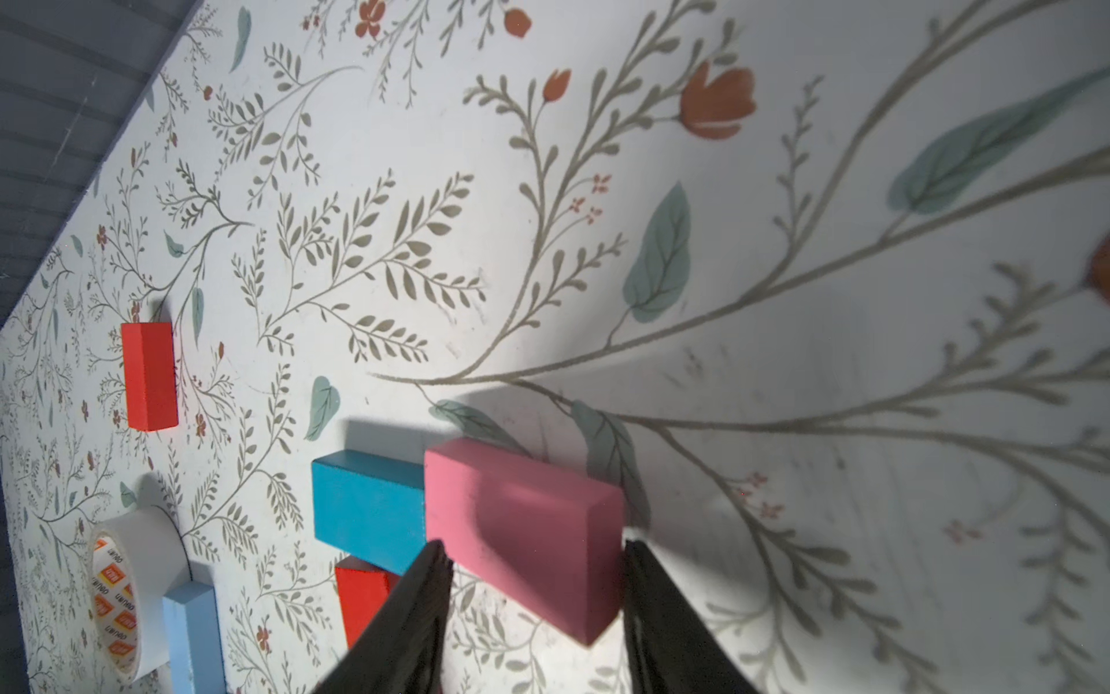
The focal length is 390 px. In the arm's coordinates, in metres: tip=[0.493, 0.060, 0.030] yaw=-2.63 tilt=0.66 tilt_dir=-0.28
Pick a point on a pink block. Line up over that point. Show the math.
Pink block: at (522, 530)
Going straight down, the gripper lands at: (540, 562)
Error right in the picture ≈ -0.002 m
Error up in the picture ≈ 0.009 m
Picture right, in the arm's axes = (cos(yaw), sin(yaw)) = (cos(-2.63), sin(-2.63)) = (-0.872, -0.490)
Picture up, in the arm's axes = (-sin(yaw), cos(yaw)) = (0.490, -0.872)
Move = error right * picture right + error up * picture up = -0.002 * (-0.872, -0.490) + 0.009 * (0.490, -0.872) = (0.006, -0.007) m
New position = tip + move = (0.493, 0.060) + (0.006, -0.007) = (0.499, 0.053) m
Distance to move = sqrt(0.006^2 + (-0.007)^2) = 0.009 m
Already lined up (within 0.02 m)? 0.009 < 0.02, so yes
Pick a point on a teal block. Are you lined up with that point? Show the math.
Teal block: at (366, 509)
Going straight down, the gripper lands at: (540, 562)
Error right in the picture ≈ -0.070 m
Error up in the picture ≈ -0.004 m
Picture right, in the arm's axes = (cos(yaw), sin(yaw)) = (cos(-2.63), sin(-2.63)) = (-0.872, -0.490)
Picture up, in the arm's axes = (-sin(yaw), cos(yaw)) = (0.490, -0.872)
Move = error right * picture right + error up * picture up = -0.070 * (-0.872, -0.490) + (-0.004) * (0.490, -0.872) = (0.059, 0.038) m
New position = tip + move = (0.493, 0.060) + (0.059, 0.038) = (0.552, 0.098) m
Distance to move = sqrt(0.059^2 + 0.038^2) = 0.070 m
Lined up (within 0.02 m)? 0.070 >= 0.02, so no
